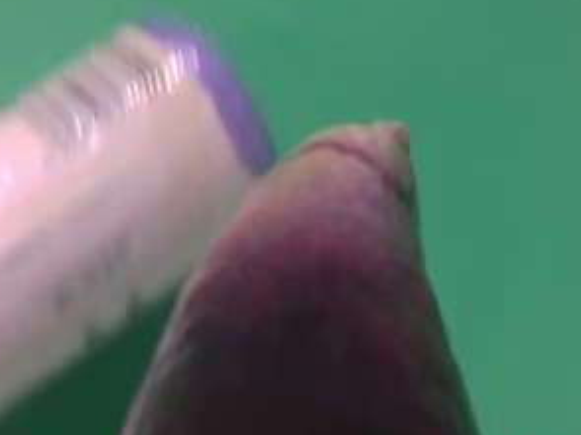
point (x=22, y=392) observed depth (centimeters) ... 28.2
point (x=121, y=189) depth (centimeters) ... 27.2
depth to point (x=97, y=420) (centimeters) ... 30.4
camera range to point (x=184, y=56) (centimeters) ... 28.5
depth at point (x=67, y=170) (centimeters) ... 27.0
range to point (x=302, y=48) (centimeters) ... 36.1
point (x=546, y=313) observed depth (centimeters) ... 31.8
